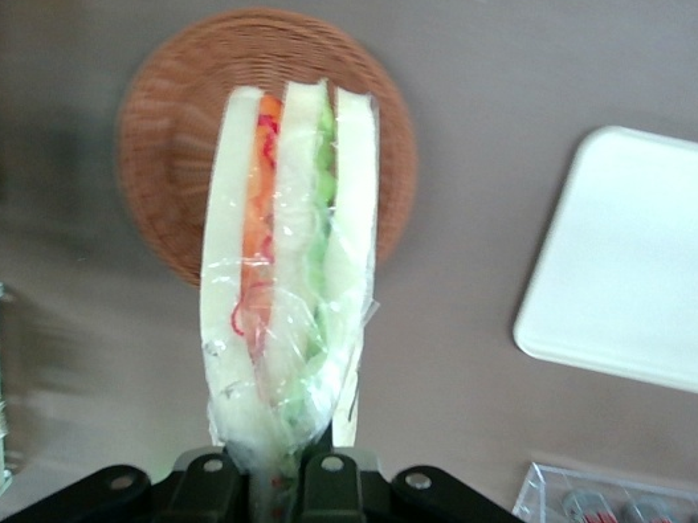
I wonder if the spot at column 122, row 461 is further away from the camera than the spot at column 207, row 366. yep
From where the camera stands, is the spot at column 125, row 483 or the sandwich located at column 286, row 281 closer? spot at column 125, row 483
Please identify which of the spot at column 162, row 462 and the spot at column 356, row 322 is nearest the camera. spot at column 356, row 322
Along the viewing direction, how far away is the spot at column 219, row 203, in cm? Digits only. 13.4
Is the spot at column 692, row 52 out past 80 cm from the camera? nope
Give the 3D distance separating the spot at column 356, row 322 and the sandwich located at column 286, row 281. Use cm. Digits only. 2.1
